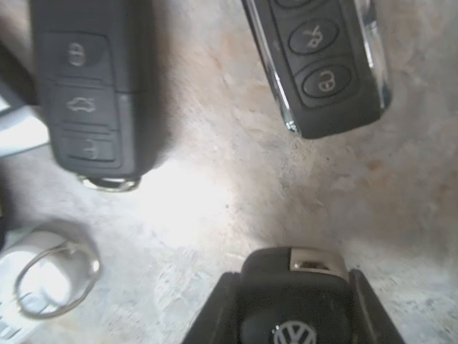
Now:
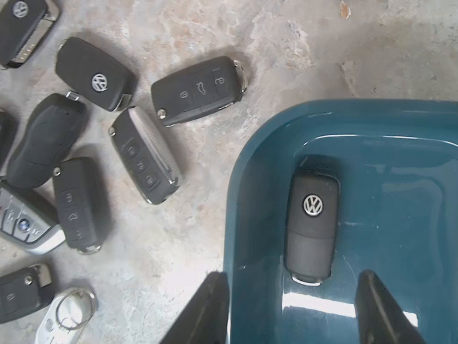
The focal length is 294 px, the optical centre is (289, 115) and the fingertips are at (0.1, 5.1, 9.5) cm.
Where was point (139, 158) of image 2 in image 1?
[318, 10]
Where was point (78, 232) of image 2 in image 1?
[92, 143]
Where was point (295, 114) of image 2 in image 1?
out of view
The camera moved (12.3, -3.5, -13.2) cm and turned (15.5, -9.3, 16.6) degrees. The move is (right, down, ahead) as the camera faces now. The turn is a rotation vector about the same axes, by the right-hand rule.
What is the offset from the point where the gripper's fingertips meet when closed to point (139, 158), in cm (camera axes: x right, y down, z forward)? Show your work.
Same point in image 1: (318, 10)
Lens distortion: small
With the camera's turn undone = (318, 10) rotated by (-15.5, 9.3, -16.6) degrees = (345, 81)
Disparity in x = 345 − 139 = 206 px
Pixels from centre = 345 − 289 = 56 px
Depth = (focal length × move right − pixels from centre × move ahead) / disparity = (294 × 12.3 − 56 × (-13.2)) / 206 = (3616.2 − (-739.2)) / 206 = 4355.4 / 206 = 21.1 cm
Right of the camera ≈ -10.7 cm
Down from the camera ≈ 2.9 cm
Offset = (right, down, depth) − fingertips = (-10.7, 2.9, 21.1) − (0.1, 5.1, 9.5) = (-10.8, -2.2, 11.6) cm
Is that point where the fingertips would close? no
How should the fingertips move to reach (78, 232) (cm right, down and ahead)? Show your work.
Same point in image 1: (92, 143)
Lens distortion: small
With the camera's turn undone = (92, 143) rotated by (-15.5, 9.3, -16.6) degrees = (168, 270)
Disparity in x = 168 − 78 = 90 px
Pixels from centre = 168 − 289 = -121 px
Depth = (focal length × move right − pixels from centre × move ahead) / disparity = (294 × 12.3 − (-121) × (-13.2)) / 90 = (3616.2 − 1597.2) / 90 = 2019 / 90 = 22.4 cm
Right of the camera ≈ -16.1 cm
Down from the camera ≈ 8.3 cm
Offset = (right, down, depth) − fingertips = (-16.1, 8.3, 22.4) − (0.1, 5.1, 9.5) = (-16.2, 3.2, 12.9) cm
Is that point where the fingertips would close? no
